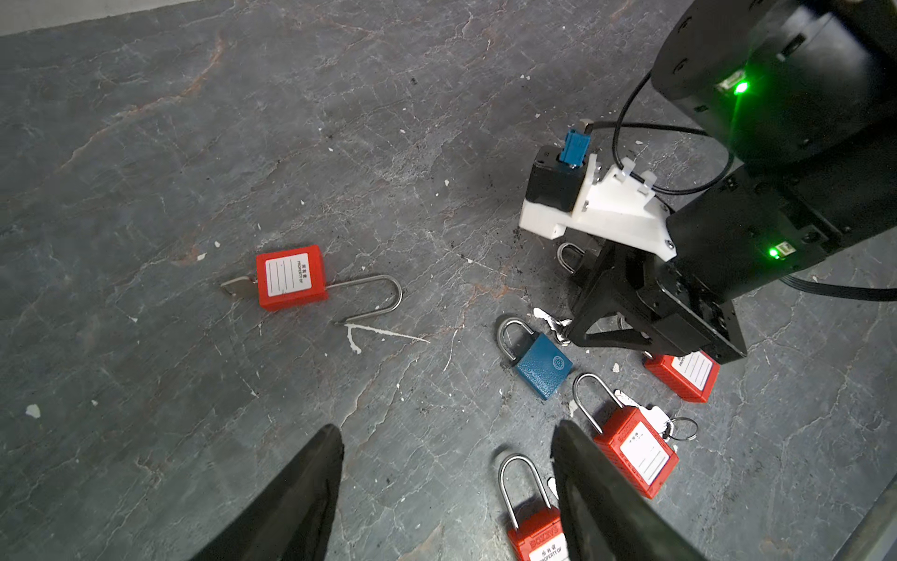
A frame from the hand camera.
Q1. If the red padlock at (290, 277) were moved halfway toward the blue padlock at (541, 363), would it then be left of the blue padlock at (541, 363) in the camera's view?
A1. Yes.

Q2. If a line-scan sensor read this frame column by column starting from the left edge, which would it capture first, the blue padlock at (541, 363) or the red padlock at (290, 277)?
A2. The red padlock.

Q3. If you crop this photo from the top edge downward, is the blue padlock at (541, 363) the last of the two to be cut away, compared with the red padlock at (290, 277)?
A3. Yes.

